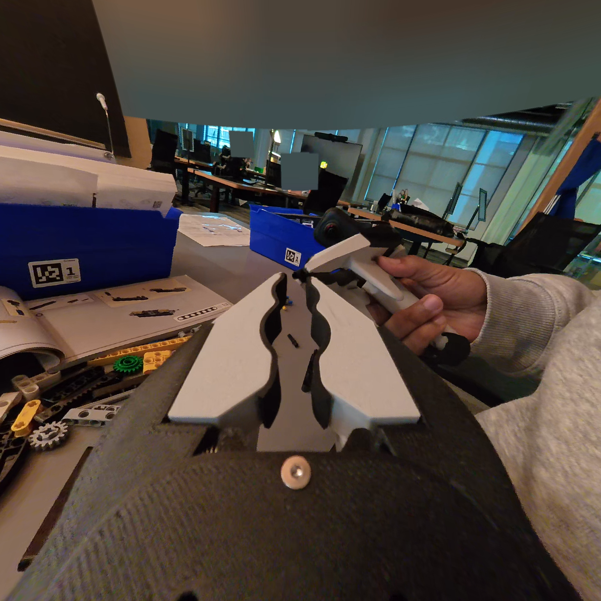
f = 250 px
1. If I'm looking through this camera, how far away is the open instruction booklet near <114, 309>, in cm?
That's 28.0 cm.
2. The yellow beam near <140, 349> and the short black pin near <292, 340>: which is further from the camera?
That's the short black pin.
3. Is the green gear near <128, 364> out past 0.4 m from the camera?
No
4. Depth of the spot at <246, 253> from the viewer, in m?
Close to 0.584 m.
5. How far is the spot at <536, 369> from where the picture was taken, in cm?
Around 24.7 cm.
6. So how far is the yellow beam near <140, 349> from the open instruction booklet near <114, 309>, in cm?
Close to 8.1 cm.
